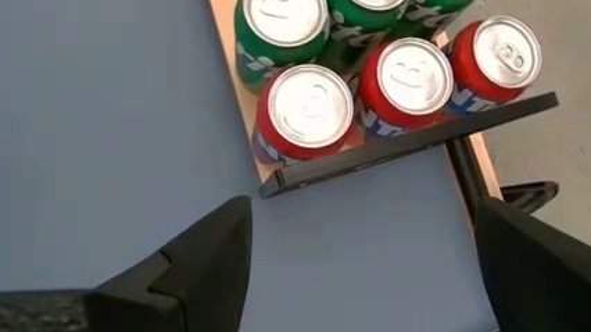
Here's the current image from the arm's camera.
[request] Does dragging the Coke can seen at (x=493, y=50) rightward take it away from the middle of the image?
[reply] yes
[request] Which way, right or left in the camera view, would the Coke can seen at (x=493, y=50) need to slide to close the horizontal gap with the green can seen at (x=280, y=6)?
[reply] left
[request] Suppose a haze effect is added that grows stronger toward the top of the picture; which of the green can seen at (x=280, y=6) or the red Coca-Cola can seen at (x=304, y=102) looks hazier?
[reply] the green can
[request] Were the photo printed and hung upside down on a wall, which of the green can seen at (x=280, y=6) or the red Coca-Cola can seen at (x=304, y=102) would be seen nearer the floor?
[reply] the green can
